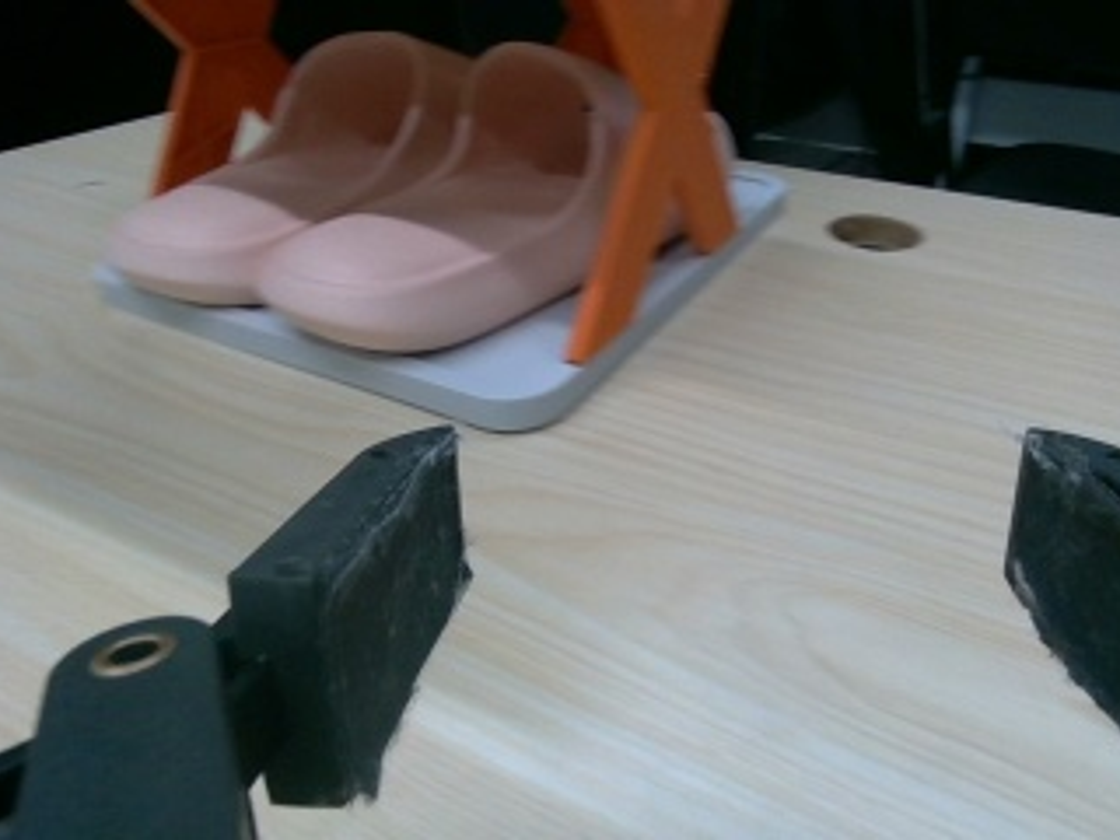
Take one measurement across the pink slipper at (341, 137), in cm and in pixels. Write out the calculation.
Actual size ≈ 15.9 cm
Edge pixels: (166, 295), (440, 49)
Size in pixels = √((440 − 166)² + (295 − 49)²) = 368 px
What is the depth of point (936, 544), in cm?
21.2
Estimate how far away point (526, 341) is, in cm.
27.5
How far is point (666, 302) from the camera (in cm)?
31.1
